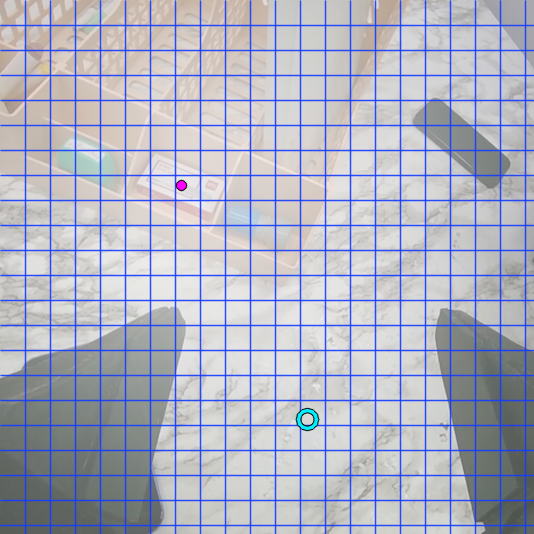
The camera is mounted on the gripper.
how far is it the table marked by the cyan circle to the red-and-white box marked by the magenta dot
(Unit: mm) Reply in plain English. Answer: That's roughly 235 millimeters.
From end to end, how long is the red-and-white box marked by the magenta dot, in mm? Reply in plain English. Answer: Around 71 millimeters, longest side.
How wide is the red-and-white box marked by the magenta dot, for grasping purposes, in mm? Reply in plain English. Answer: 39 millimeters wide.
